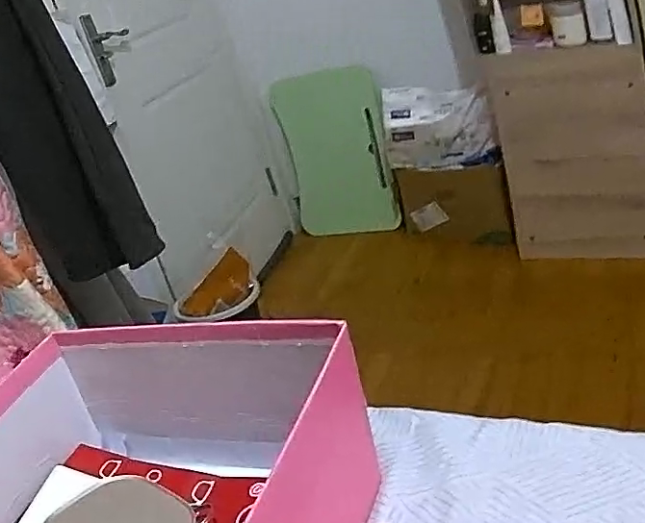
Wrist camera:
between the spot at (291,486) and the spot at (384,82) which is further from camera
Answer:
spot at (384,82)
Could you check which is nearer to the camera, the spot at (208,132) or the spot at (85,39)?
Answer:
spot at (85,39)
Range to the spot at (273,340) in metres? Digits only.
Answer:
0.38
